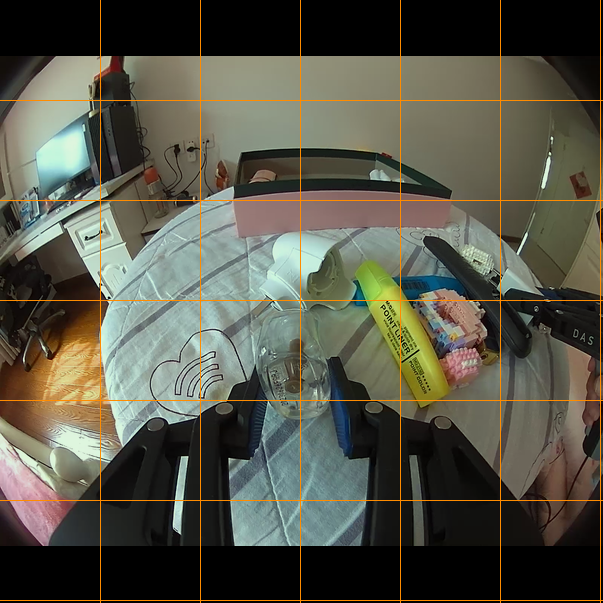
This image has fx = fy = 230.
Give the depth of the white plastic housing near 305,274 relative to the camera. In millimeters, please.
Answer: About 139 mm.
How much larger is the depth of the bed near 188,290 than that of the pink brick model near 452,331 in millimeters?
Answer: About 56 mm.
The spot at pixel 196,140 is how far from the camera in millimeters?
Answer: About 946 mm.
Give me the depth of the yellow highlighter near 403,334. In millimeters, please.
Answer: About 125 mm.
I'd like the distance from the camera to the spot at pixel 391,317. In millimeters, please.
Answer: About 133 mm.
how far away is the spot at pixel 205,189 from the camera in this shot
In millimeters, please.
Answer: About 1164 mm.
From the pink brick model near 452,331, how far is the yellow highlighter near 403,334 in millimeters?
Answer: About 36 mm.
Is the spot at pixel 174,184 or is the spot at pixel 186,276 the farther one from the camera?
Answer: The spot at pixel 174,184.
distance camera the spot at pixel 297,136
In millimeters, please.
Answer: About 1048 mm.
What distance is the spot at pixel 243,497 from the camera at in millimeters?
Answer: About 80 mm.
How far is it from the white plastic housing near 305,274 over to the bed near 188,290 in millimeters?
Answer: About 103 mm.
